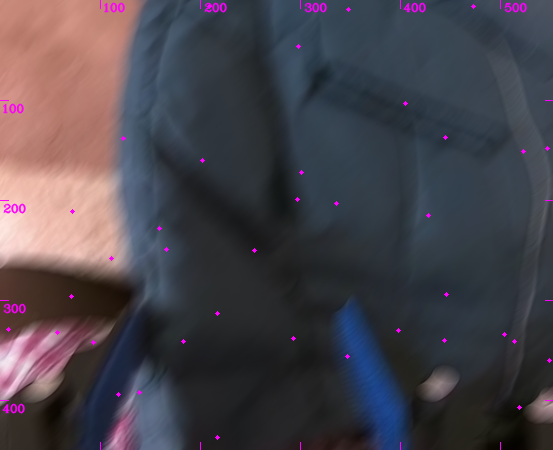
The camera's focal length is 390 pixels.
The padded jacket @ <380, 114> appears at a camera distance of 19.4 centimeters.
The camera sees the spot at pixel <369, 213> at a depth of 18.1 centimeters.
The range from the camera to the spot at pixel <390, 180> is 18.8 centimeters.
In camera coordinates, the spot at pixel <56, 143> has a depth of 17.3 centimeters.
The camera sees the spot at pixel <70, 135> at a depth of 17.6 centimeters.
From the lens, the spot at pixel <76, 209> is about 16.9 centimeters away.
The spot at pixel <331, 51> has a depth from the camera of 19.2 centimeters.
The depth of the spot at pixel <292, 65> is 19.4 centimeters.
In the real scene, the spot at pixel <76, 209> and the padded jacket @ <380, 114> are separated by 16.2 centimeters, point to point.
